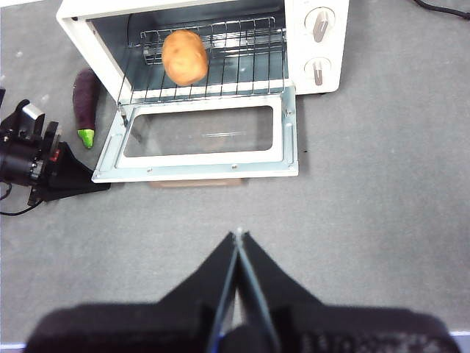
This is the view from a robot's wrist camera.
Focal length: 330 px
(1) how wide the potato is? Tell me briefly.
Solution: Probably around 6.4 cm.
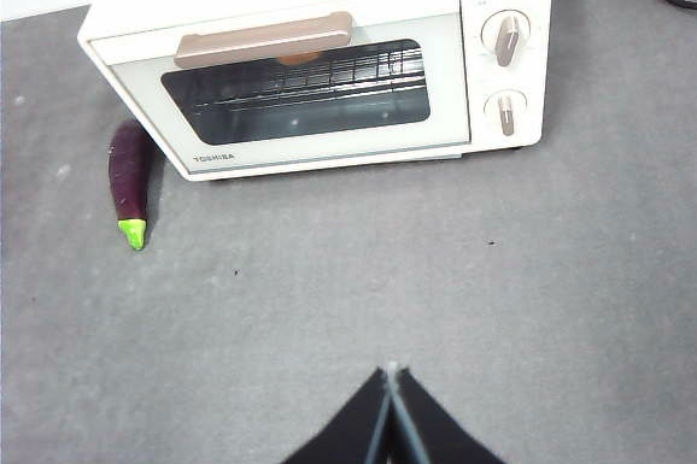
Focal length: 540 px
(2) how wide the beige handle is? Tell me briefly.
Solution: Probably around 2.3 cm.
